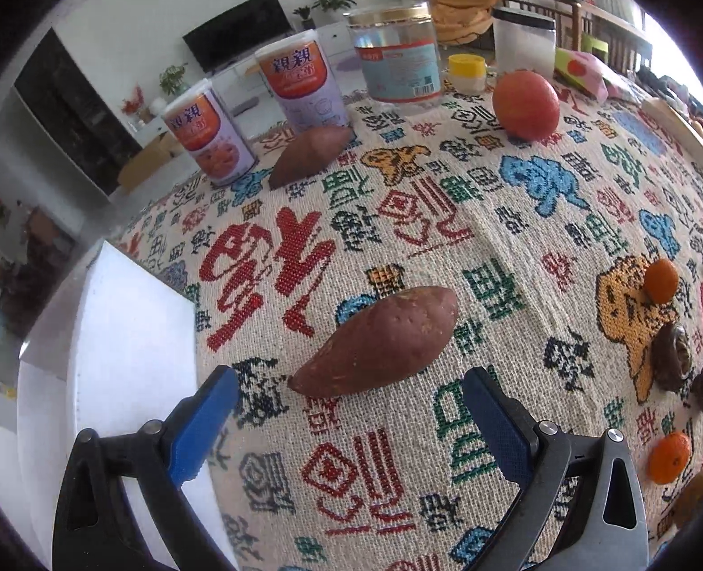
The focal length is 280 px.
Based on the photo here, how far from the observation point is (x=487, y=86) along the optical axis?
25.6cm

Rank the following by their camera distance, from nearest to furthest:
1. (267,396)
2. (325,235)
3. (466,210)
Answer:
(267,396) → (466,210) → (325,235)

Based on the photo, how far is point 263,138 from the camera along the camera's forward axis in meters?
0.312

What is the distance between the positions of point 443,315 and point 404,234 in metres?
0.078

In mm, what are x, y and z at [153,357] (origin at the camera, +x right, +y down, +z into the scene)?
(-125, 45, 138)

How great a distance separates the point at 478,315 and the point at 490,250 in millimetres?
45

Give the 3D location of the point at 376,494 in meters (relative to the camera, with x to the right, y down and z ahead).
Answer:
(0.013, 0.107, 0.112)

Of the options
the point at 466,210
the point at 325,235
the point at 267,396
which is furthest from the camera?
the point at 325,235

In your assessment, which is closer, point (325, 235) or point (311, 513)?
point (311, 513)

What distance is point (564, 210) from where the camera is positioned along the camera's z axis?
0.152 metres

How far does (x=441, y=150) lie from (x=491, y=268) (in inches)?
4.85

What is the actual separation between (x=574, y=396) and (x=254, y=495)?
19.1 cm

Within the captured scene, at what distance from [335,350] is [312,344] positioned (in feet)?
0.141

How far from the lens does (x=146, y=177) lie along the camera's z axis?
1.864 metres

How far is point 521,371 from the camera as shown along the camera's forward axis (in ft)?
0.395

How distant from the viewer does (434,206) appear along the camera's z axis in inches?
7.25

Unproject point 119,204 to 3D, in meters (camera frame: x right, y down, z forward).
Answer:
(-2.340, -0.838, 1.965)

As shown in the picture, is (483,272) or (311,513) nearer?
(311,513)

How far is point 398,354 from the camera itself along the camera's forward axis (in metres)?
0.116

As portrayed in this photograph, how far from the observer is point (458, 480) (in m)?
0.104

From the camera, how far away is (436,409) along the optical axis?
12.6 cm

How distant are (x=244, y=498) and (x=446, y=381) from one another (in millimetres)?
142

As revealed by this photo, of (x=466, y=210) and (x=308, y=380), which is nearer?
(x=308, y=380)
